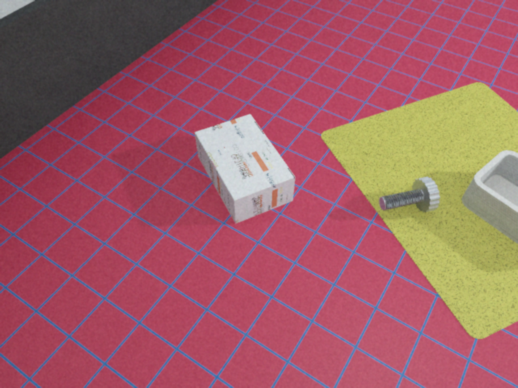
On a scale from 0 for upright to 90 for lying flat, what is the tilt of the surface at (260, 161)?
about 90°
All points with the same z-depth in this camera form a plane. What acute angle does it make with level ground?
about 38°
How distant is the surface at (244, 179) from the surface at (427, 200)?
about 249 millimeters
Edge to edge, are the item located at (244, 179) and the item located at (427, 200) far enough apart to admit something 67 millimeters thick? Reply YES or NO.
YES
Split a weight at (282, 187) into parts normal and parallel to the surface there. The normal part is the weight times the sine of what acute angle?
about 0°
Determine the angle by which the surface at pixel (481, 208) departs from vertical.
about 0°
